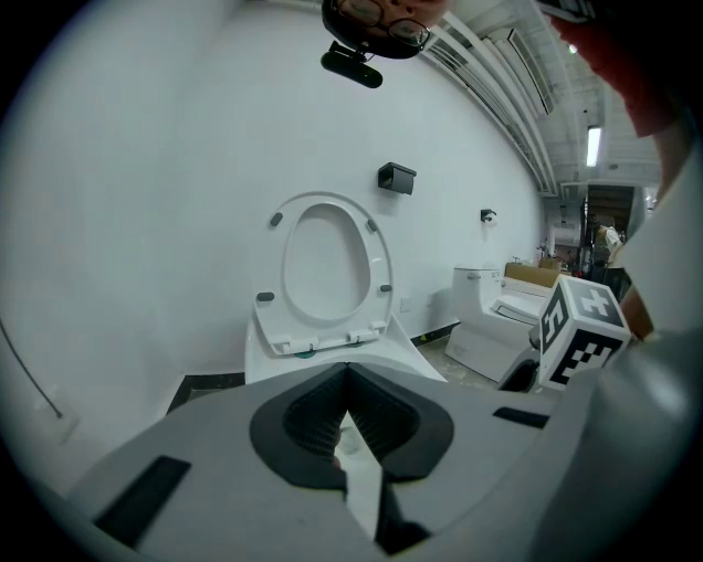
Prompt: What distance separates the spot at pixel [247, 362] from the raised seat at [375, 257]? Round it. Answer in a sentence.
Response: Measured in 3D, the distance from the spot at pixel [247, 362] to the raised seat at [375, 257] is 41 cm.

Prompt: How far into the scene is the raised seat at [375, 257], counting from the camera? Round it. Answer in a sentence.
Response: Looking through the camera, the raised seat at [375, 257] is about 47 cm away.

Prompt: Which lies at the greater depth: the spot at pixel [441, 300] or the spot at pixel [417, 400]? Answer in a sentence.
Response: Comparing the spot at pixel [417, 400] and the spot at pixel [441, 300], the more distant object is the spot at pixel [441, 300].

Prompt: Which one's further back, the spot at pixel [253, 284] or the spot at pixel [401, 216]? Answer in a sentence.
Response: Of the spot at pixel [253, 284] and the spot at pixel [401, 216], the one farther from the camera is the spot at pixel [401, 216].

